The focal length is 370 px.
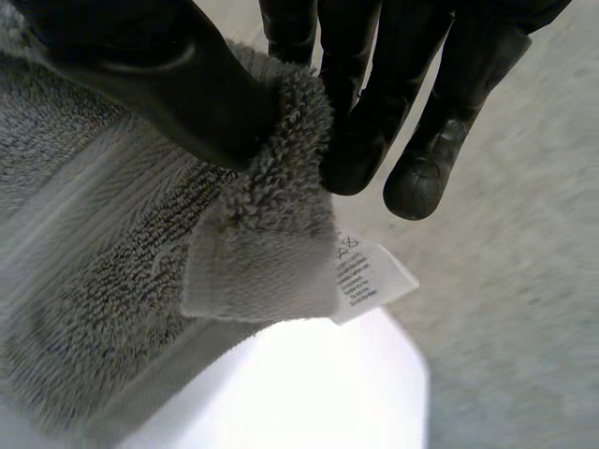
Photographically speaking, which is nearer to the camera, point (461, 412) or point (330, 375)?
point (330, 375)

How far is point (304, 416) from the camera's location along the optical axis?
1.181 feet

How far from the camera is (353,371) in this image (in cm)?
47.0

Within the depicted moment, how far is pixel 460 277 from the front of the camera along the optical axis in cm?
61.4

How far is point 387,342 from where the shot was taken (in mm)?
595

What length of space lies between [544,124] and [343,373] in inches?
17.30

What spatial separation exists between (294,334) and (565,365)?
1.554 feet

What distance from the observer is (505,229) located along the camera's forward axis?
569 millimetres

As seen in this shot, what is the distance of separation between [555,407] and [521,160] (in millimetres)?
419

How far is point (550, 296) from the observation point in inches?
22.43

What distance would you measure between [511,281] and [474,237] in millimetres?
92

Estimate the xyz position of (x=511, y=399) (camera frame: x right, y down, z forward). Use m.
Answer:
(0.374, 0.311, 0.635)

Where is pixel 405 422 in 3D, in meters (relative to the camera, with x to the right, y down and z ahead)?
(0.148, 0.272, 0.494)

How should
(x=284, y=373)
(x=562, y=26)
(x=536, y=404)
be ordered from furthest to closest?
(x=536, y=404) → (x=562, y=26) → (x=284, y=373)

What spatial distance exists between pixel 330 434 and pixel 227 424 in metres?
0.13

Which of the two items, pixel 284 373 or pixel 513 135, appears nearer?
pixel 284 373

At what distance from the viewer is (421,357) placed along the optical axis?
663mm

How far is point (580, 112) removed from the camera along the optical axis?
495mm

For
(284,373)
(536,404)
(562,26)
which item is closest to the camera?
(284,373)

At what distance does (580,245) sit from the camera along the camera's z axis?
53.7 centimetres

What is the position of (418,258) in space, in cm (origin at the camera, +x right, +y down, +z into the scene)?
(21.0, 6.4, 63.2)

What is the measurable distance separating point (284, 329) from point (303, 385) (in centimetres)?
6.4

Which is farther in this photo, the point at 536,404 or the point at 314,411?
the point at 536,404
